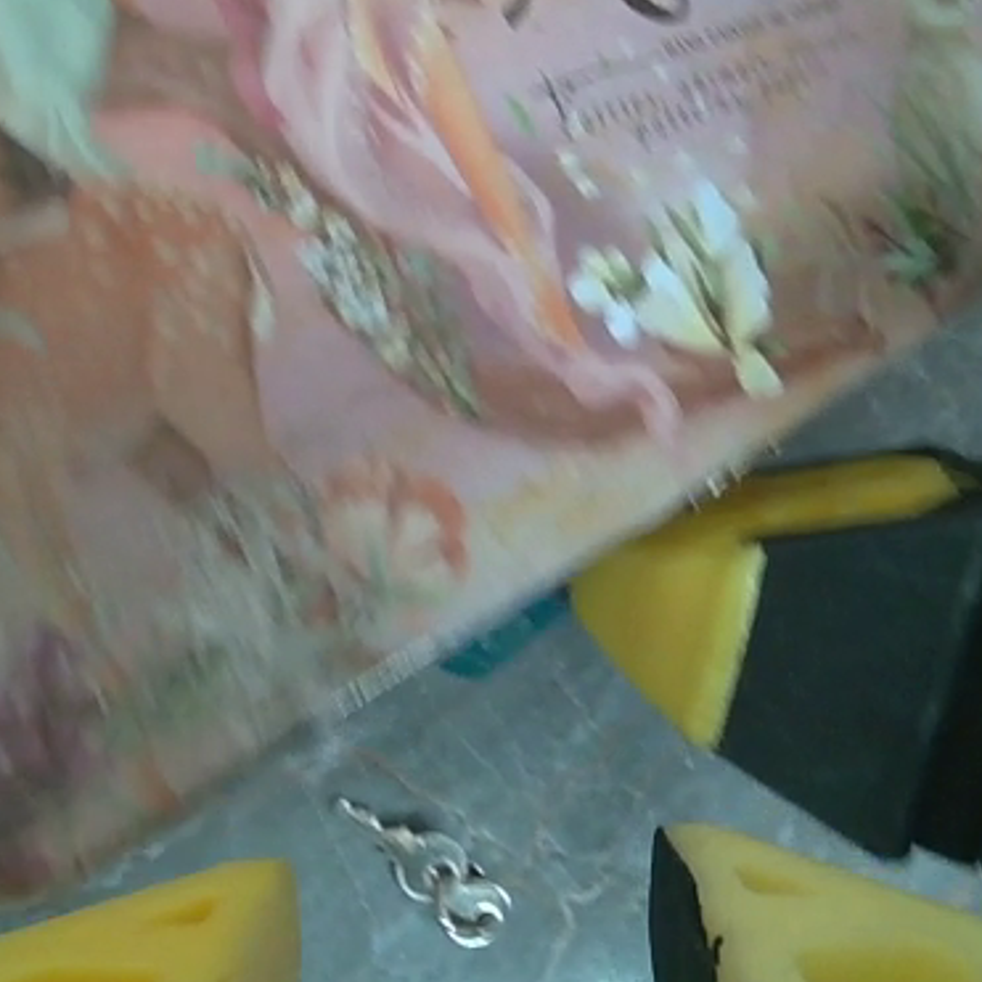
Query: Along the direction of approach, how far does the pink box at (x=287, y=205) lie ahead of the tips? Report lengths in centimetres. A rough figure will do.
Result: 5cm
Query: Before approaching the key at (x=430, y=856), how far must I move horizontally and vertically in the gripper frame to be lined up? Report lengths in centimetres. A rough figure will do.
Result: Left: 1cm / down: 9cm
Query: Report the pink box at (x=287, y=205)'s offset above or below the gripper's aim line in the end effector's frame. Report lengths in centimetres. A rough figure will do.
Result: Up: 5cm
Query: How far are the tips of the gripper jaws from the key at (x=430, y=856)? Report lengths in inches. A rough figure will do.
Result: 5in
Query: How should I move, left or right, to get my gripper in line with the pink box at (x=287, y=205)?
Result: Left
